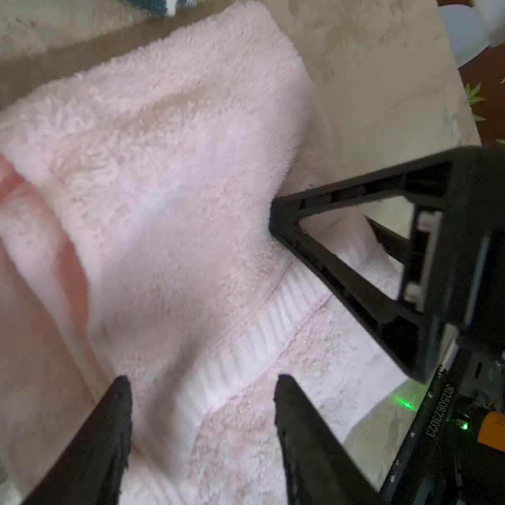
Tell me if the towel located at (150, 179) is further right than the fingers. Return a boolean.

False

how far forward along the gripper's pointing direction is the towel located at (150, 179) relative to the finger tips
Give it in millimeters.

35

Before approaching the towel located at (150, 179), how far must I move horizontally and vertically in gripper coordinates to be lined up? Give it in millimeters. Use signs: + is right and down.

-19, -50

